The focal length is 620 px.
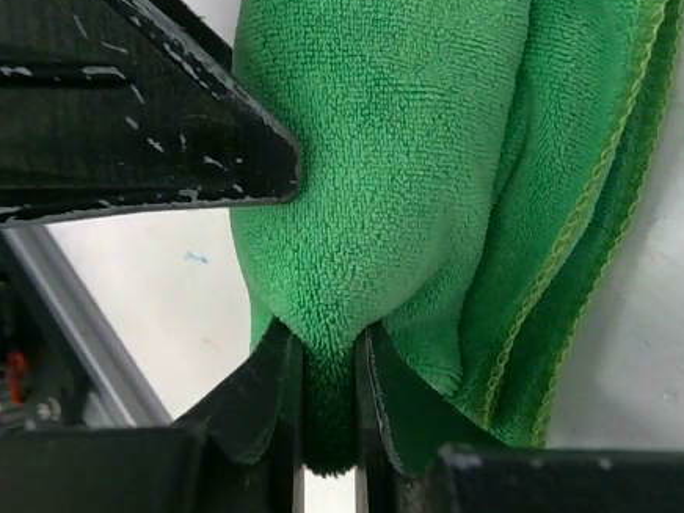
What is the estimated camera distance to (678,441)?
3.4 cm

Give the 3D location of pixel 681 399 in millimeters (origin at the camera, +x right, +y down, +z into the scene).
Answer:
(80, 34, 146)

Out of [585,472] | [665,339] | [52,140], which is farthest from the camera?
[665,339]

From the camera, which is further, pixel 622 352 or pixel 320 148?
pixel 622 352

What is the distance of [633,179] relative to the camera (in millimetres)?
142

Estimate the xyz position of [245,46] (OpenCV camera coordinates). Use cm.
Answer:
(-2.0, -4.3, 12.4)

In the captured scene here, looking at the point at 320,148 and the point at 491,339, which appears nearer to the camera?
the point at 320,148

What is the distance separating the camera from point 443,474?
0.108ft

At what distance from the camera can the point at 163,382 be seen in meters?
0.302

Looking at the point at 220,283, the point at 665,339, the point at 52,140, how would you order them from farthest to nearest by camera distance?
the point at 220,283, the point at 665,339, the point at 52,140

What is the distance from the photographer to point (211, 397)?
3.50 inches

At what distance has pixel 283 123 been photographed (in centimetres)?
12.1

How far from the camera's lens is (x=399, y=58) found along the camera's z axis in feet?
0.395

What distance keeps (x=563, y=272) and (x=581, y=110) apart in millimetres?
39

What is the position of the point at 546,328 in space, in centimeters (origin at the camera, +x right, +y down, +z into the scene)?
(5.2, 1.8, 15.7)

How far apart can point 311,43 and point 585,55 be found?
0.064m

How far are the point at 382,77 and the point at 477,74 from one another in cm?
2.1

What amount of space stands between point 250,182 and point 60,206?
0.107 ft

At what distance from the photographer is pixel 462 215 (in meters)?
0.134

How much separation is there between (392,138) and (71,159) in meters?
0.059

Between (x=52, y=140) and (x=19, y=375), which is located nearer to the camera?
(x=52, y=140)

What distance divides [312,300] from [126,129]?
0.152ft

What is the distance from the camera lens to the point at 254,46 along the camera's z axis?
123 millimetres
